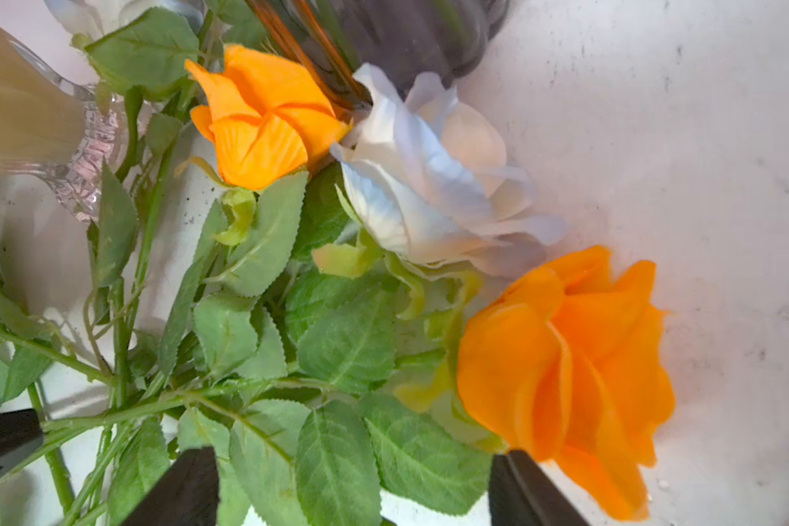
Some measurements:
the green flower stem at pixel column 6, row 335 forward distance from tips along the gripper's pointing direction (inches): 6.2
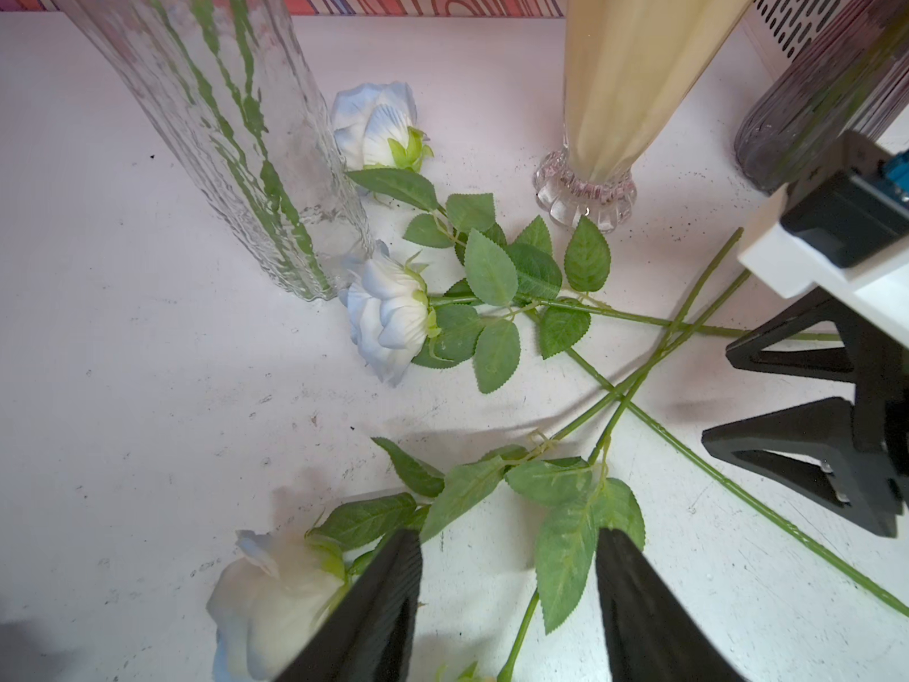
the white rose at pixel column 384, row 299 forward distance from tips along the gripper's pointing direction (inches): 6.0
